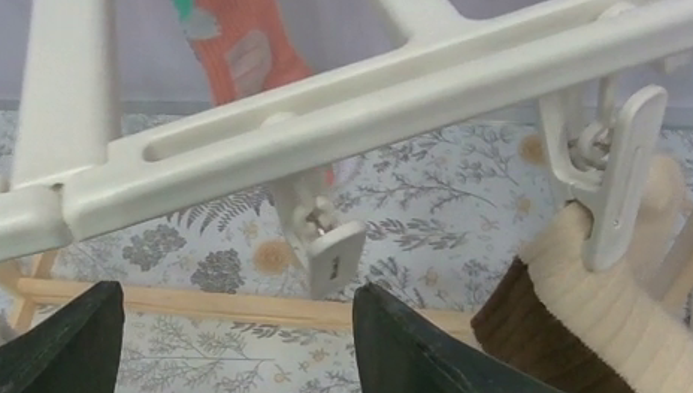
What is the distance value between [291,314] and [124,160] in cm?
51.0

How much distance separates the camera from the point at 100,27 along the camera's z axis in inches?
6.97

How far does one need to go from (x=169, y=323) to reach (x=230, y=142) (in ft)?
1.817

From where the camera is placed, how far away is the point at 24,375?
0.081m

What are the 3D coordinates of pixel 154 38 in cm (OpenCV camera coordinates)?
(-21.8, -18.0, 71.3)

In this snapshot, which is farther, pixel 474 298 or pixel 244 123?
pixel 474 298

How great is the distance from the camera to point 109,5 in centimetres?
19.0

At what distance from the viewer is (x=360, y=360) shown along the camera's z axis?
139 millimetres

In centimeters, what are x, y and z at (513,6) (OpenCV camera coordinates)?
(14.7, -17.1, 62.0)

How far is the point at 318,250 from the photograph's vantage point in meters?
0.162

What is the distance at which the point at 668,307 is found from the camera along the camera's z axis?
46.2cm

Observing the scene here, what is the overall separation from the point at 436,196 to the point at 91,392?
584 mm

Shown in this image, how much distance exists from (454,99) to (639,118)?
0.225 ft

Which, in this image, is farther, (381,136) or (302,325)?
(302,325)

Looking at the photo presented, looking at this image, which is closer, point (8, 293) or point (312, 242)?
point (312, 242)

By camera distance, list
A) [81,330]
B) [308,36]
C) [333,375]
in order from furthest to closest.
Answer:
[308,36] > [333,375] > [81,330]

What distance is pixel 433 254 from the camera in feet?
2.117

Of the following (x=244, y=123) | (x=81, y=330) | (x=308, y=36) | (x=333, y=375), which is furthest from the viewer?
(x=308, y=36)

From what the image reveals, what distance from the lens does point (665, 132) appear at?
67.9 centimetres

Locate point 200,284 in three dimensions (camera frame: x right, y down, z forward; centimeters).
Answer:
(-15.4, 9.3, 66.4)

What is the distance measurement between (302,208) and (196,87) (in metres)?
0.664

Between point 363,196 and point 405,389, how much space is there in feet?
1.931

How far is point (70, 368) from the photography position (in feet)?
0.319
